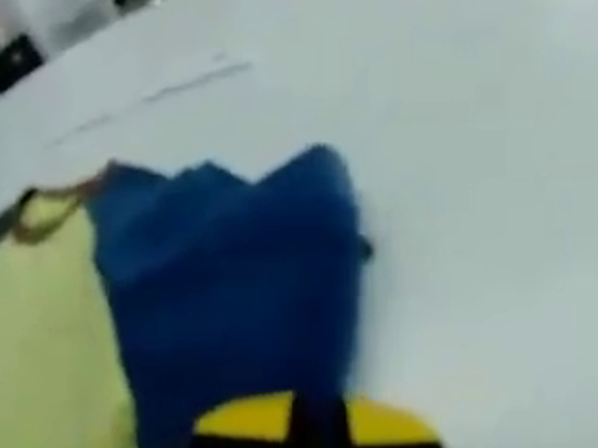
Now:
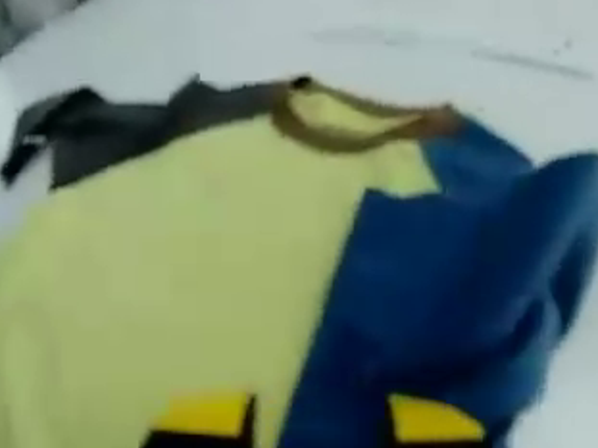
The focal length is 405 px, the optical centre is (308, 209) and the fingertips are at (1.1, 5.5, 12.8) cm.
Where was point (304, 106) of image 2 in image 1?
[27, 214]
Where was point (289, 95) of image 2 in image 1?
[20, 209]
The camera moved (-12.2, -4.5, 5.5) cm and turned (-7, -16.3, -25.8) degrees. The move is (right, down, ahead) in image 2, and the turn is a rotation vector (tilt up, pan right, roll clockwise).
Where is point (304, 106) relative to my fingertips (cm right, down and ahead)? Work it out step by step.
Match in image 1: (27, 214)
Lens distortion: too large to triangulate
Estimated depth: about 28.3 cm
Right of the camera: about -0.3 cm
Down from the camera: about -7.4 cm
From the fingertips = (right, down, depth) - fingertips = (-0.3, -7.4, 28.3) - (1.1, 5.5, 12.8) = (-1.4, -12.9, 15.5) cm
Between the fingers? no
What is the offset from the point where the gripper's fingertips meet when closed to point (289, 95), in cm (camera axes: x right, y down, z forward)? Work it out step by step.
Match in image 1: (20, 209)
Lens distortion: too large to triangulate
Estimated depth: about 29.7 cm
Right of the camera: about -1.5 cm
Down from the camera: about -8.7 cm
From the fingertips = (right, down, depth) - fingertips = (-1.5, -8.7, 29.7) - (1.1, 5.5, 12.8) = (-2.6, -14.2, 16.9) cm
Between the fingers? no
